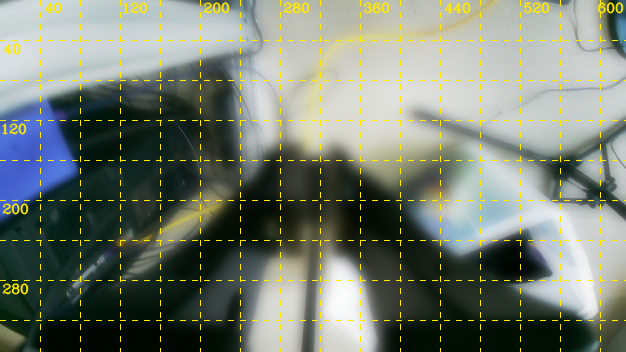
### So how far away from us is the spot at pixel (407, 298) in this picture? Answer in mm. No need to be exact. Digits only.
62

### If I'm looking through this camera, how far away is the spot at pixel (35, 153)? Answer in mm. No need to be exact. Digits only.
133

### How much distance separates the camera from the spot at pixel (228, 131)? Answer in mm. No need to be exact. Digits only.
668

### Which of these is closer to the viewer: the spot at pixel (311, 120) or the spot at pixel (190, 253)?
spot at pixel (190, 253)

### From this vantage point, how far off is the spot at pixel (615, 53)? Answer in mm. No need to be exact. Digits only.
572

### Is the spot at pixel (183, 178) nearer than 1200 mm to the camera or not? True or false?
true

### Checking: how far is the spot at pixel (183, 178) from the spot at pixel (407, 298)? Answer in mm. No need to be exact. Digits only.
720

